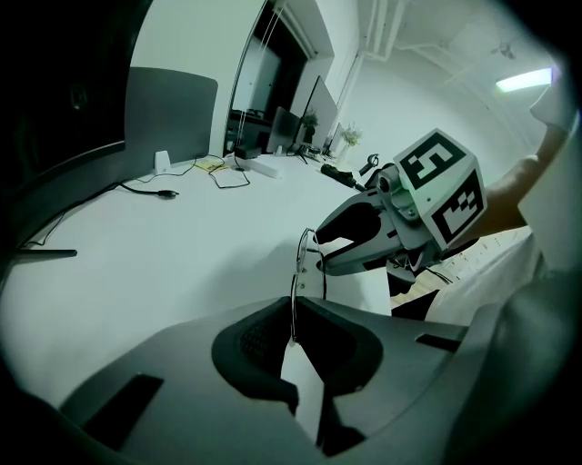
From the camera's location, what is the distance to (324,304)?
9.1 centimetres

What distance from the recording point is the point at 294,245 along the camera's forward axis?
0.231m

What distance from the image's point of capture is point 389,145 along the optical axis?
6.604ft

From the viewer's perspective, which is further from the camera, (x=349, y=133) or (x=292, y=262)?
(x=349, y=133)

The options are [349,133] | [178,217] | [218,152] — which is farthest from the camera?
[349,133]

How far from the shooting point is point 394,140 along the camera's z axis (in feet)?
6.351

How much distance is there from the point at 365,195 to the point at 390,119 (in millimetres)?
3095

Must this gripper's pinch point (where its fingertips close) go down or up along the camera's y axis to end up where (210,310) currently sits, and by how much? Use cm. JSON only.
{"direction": "down", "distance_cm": 3.1}

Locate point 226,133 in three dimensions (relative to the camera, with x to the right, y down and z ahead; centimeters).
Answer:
(-38.1, -57.1, 66.0)

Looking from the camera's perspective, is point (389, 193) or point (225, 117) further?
point (225, 117)

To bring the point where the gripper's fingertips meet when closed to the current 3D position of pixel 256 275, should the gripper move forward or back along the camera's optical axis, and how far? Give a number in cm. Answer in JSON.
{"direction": "forward", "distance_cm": 6.0}

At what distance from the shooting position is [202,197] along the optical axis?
25.0cm

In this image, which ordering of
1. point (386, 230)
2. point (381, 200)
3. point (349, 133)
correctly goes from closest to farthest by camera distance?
1. point (386, 230)
2. point (381, 200)
3. point (349, 133)

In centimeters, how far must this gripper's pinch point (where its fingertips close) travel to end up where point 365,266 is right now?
7.9

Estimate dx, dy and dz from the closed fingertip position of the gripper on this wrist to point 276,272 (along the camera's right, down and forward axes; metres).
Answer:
(-0.029, 0.004, 0.073)

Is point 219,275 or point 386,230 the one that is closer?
point 386,230

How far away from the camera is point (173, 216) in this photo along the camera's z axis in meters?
0.190

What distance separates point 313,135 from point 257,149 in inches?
23.82

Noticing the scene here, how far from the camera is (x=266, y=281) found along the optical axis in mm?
168

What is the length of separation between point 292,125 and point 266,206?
2.421ft

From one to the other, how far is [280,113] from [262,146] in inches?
25.19

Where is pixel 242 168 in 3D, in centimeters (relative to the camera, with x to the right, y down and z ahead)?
(-17.0, -21.5, 42.9)

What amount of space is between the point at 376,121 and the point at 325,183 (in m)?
2.647

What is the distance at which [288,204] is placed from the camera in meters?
0.333

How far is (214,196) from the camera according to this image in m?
0.265

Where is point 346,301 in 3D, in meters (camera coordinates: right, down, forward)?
(0.078, 0.102, 0.179)

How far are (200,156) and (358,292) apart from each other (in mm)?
548
